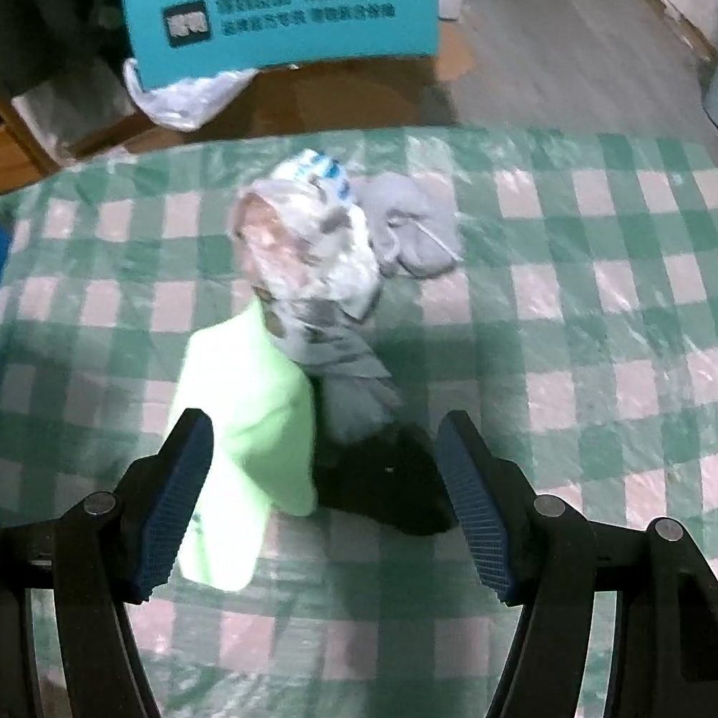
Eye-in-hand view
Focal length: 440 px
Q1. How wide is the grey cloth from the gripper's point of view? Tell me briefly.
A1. In reality, the grey cloth is 0.049 meters wide.

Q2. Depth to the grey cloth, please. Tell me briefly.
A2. From the lens, the grey cloth is about 0.235 meters away.

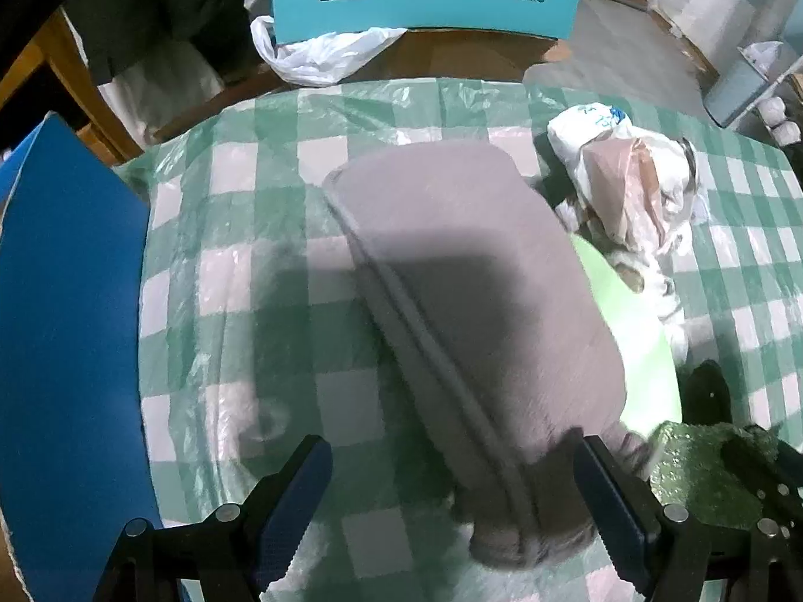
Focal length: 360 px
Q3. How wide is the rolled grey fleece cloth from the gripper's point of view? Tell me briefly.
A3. In reality, the rolled grey fleece cloth is 0.087 meters wide.

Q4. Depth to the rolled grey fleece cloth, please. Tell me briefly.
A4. From the lens, the rolled grey fleece cloth is about 0.141 meters away.

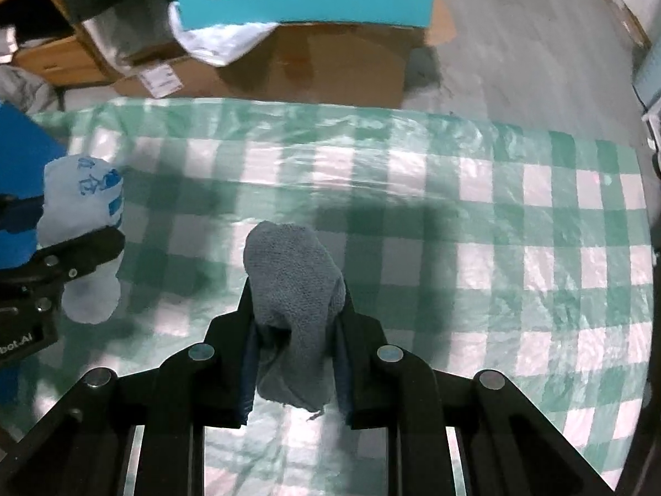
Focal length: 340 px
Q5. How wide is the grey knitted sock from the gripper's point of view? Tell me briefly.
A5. In reality, the grey knitted sock is 0.025 meters wide.

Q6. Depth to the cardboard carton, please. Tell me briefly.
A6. From the lens, the cardboard carton is about 0.505 meters away.

